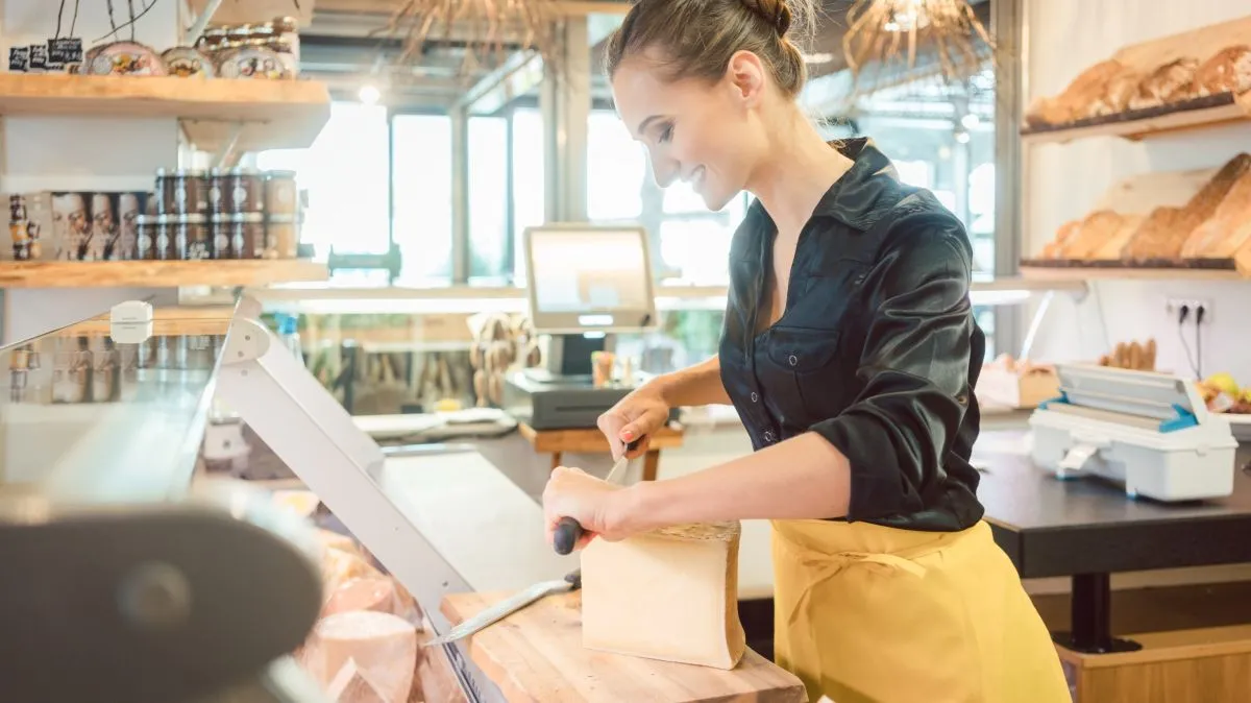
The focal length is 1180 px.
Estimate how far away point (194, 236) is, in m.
2.691
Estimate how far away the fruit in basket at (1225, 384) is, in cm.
350.0
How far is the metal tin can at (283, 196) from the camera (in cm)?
278.7
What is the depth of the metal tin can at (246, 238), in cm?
273.9
